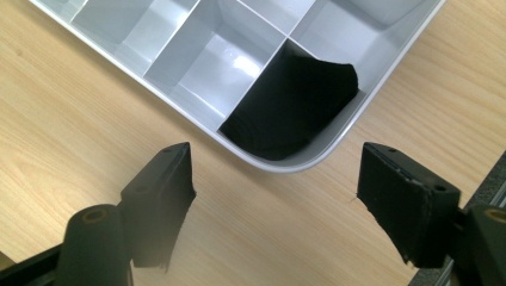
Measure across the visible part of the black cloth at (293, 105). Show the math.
Physical span ≈ 6.0 cm
Opposite edges: (261, 75), (319, 130)
Apparent span = √((319 - 261)² + (130 - 75)²) = 80 px
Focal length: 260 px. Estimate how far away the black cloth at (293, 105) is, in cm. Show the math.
Distance from the camera = focal length · physical span / apparent span = 260 · 6.0 / 80 = 19.5 cm
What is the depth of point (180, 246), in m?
0.23
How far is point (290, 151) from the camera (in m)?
0.20
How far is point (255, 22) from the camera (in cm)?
18.2
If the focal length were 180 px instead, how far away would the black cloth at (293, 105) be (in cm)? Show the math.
Distance from the camera = focal length · physical span / apparent span = 180 · 6.0 / 80 = 13.5 cm
